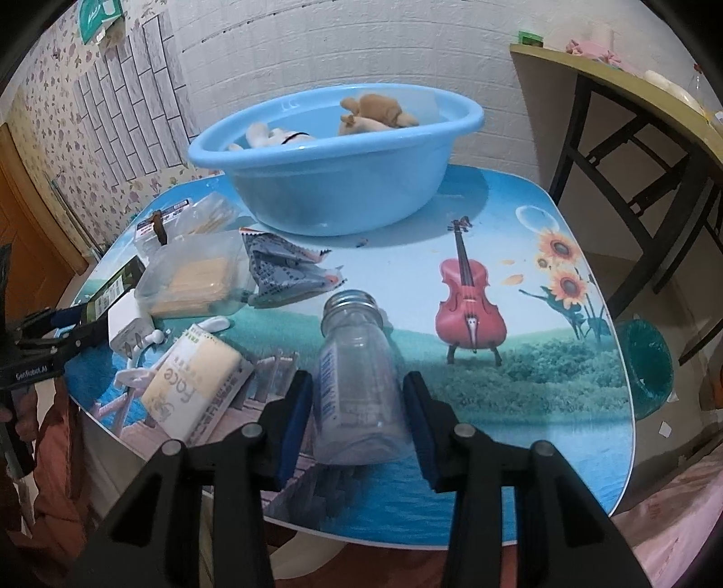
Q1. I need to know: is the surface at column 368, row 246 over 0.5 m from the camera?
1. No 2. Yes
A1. 1

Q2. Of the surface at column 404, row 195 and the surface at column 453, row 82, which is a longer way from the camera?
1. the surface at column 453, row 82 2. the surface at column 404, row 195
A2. 1

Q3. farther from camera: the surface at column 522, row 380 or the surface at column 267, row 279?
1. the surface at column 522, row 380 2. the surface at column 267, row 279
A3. 2

